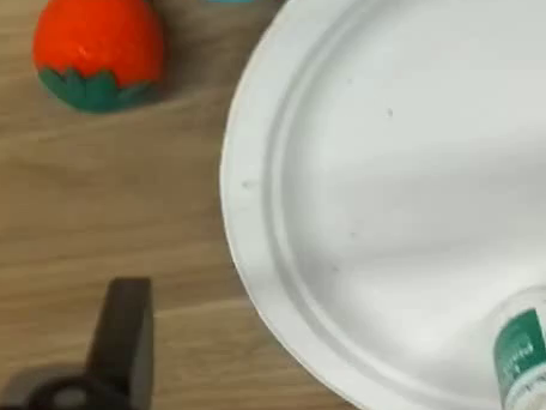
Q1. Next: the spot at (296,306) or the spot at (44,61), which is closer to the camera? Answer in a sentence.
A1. Between the spot at (296,306) and the spot at (44,61), the one closer to the camera is the spot at (44,61).

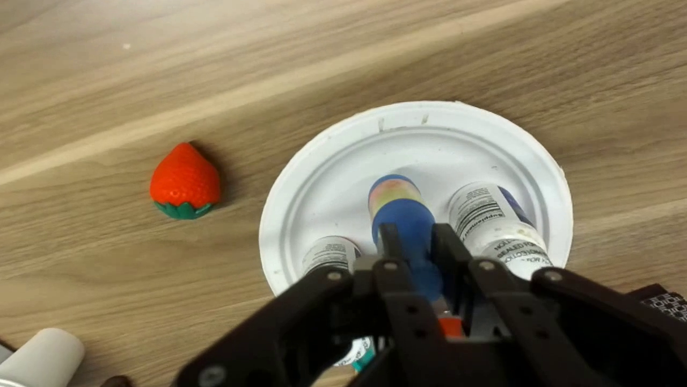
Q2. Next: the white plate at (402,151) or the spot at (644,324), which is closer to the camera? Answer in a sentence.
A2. Between the white plate at (402,151) and the spot at (644,324), the one closer to the camera is the spot at (644,324).

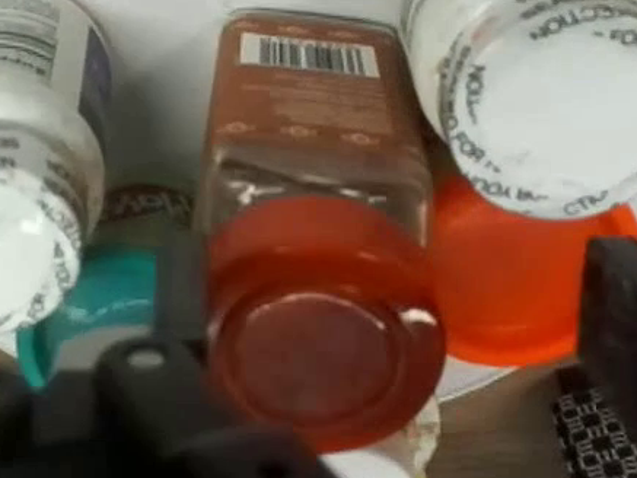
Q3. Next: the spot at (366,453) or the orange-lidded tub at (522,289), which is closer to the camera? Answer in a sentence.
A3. Between the spot at (366,453) and the orange-lidded tub at (522,289), the one closer to the camera is the spot at (366,453).

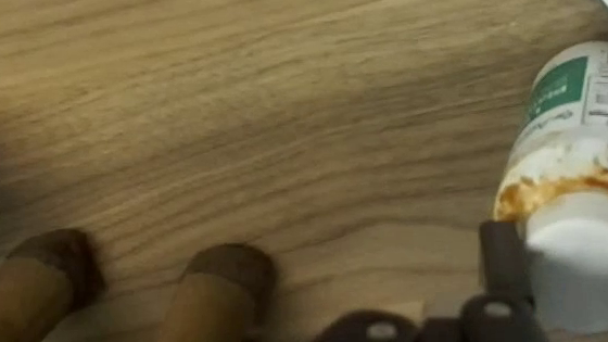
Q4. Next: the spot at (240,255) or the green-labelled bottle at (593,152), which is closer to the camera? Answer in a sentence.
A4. Between the spot at (240,255) and the green-labelled bottle at (593,152), the one closer to the camera is the green-labelled bottle at (593,152).

